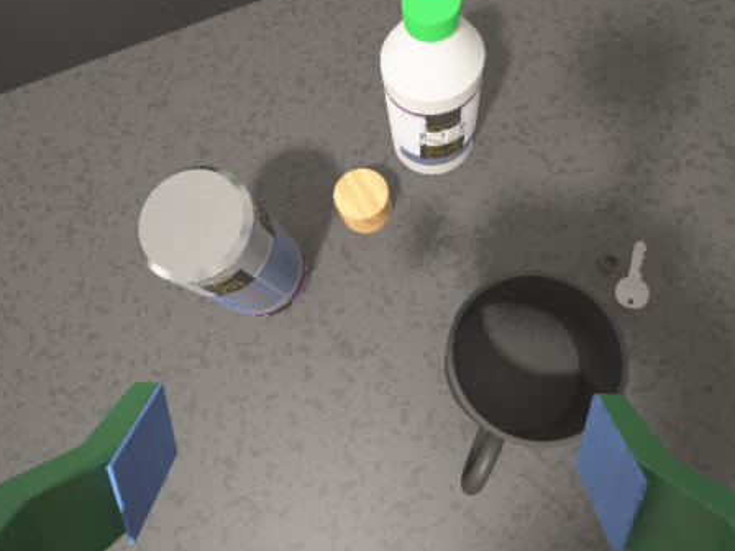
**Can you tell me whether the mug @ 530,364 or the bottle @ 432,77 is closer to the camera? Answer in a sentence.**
Between the bottle @ 432,77 and the mug @ 530,364, the nearer to the camera turns out to be the bottle.

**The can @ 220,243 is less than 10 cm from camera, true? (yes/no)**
No

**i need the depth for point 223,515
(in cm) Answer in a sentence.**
Relative to the camera, point 223,515 sits at a depth of 34.3 cm.

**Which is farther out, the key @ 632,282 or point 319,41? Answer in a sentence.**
For the key @ 632,282 versus point 319,41, the deeper object is point 319,41.

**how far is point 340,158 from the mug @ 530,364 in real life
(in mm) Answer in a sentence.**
In the real scene, the mug @ 530,364 and point 340,158 are separated by 210 mm, point to point.

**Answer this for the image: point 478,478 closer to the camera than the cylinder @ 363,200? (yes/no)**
Yes

